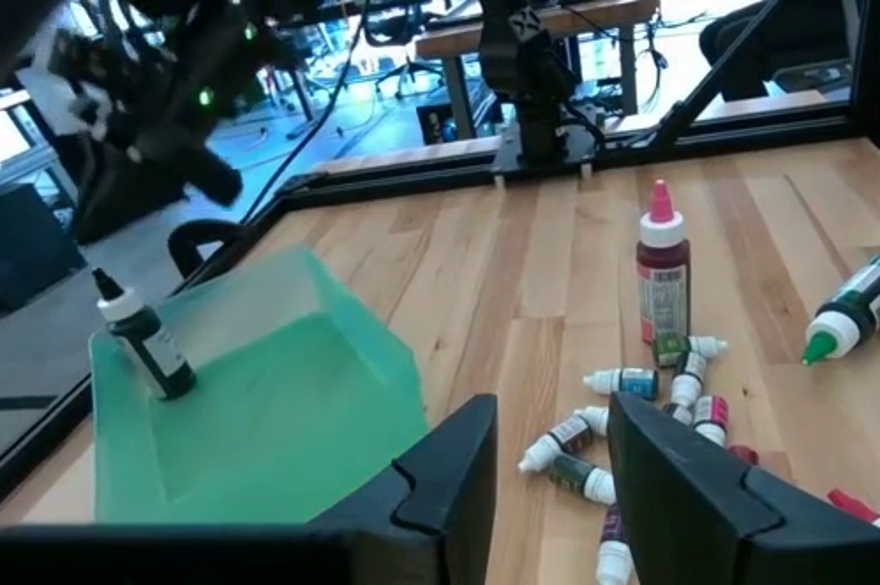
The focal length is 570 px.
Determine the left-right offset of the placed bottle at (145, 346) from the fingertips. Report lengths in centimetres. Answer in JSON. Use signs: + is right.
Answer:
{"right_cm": -29}
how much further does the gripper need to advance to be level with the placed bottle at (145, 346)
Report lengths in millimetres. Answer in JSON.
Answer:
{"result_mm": 313}
